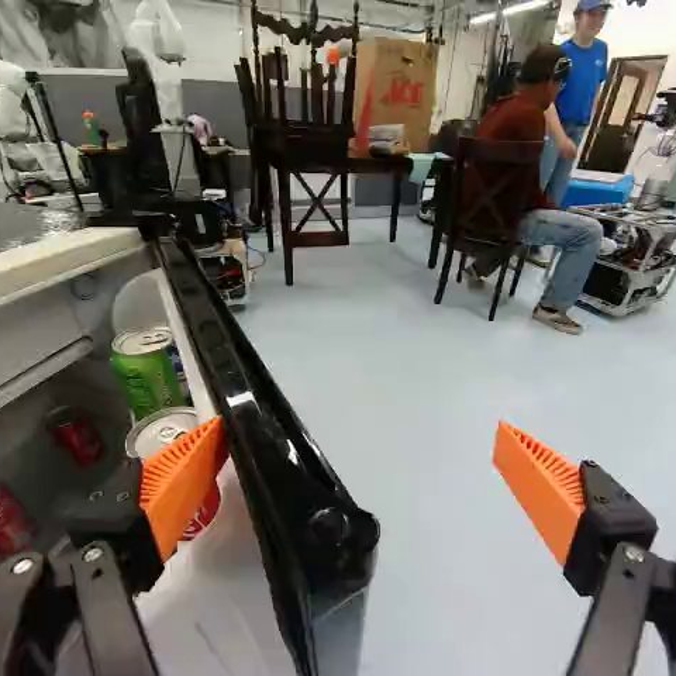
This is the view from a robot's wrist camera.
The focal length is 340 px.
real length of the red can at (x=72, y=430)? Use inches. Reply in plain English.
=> In the real world, the longest dimension of the red can at (x=72, y=430) is about 4.2 in.
